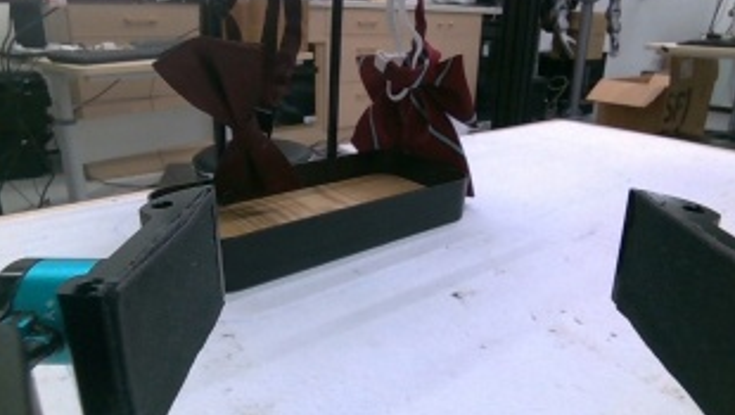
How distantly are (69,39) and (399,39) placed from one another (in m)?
2.271

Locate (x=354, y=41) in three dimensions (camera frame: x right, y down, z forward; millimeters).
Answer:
(-76, -964, 2962)

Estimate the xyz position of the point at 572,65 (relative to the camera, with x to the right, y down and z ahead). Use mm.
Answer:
(1469, -1020, 3647)

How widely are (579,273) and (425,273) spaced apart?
0.088 m

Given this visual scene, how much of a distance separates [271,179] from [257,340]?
16.0 centimetres

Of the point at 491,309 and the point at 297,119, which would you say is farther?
the point at 297,119

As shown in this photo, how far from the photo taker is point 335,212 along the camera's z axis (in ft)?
0.955

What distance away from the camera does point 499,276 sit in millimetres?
288

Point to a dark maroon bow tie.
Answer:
(221, 86)

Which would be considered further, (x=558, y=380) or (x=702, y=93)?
(x=702, y=93)

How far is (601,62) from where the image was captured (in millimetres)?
3814

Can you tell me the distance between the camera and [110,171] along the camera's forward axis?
2.194m

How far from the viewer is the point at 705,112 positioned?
7.592ft

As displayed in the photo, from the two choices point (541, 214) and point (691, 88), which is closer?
point (541, 214)

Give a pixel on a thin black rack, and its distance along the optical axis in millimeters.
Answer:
[340, 24], 362 millimeters

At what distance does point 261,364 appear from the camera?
0.213 metres

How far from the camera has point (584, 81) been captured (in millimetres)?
3637

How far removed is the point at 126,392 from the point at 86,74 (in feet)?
4.519

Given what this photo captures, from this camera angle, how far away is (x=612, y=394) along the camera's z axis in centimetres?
20.0
